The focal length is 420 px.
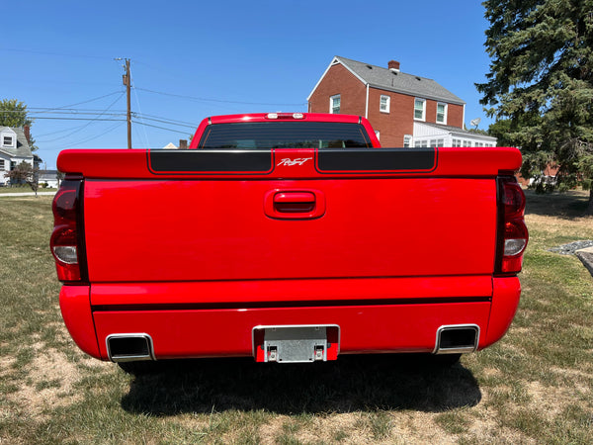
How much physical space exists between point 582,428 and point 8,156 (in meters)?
55.9

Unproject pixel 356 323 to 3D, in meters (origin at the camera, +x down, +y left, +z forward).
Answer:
(0.53, -0.31, 2.21)

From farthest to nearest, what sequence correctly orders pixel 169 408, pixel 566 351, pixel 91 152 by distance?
pixel 566 351 > pixel 169 408 > pixel 91 152

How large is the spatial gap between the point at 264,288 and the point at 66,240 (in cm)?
100

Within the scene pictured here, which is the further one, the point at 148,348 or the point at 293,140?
the point at 293,140

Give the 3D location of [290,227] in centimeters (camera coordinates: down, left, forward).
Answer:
(3, 3, 210)

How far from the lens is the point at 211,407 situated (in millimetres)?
2805

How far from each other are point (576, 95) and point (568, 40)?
342 cm

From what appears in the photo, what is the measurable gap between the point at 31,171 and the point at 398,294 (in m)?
42.2

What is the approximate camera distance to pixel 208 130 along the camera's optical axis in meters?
3.87

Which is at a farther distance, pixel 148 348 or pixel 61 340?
pixel 61 340

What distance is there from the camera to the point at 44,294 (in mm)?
5352

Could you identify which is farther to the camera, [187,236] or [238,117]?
[238,117]

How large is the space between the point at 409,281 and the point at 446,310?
248mm

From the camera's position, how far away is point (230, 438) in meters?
2.46

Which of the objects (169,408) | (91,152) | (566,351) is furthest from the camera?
(566,351)

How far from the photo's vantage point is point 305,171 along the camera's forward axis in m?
2.11

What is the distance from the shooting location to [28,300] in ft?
16.7

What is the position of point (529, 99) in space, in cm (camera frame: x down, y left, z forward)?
(-471, -891, 1608)

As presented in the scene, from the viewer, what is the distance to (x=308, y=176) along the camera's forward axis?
2.11 m

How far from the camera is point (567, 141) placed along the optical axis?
14773mm

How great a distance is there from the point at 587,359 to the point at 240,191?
3.36m

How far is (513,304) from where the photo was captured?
2240mm
